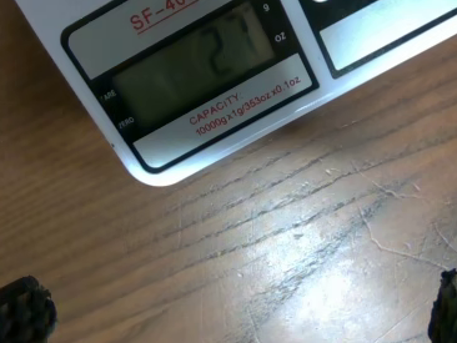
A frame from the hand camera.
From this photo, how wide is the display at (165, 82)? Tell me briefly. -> Approximately 2.1 centimeters.
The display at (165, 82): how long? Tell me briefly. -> About 5.2 centimeters, I think.
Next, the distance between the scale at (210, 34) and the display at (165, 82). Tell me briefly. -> About 2.2 centimeters apart.
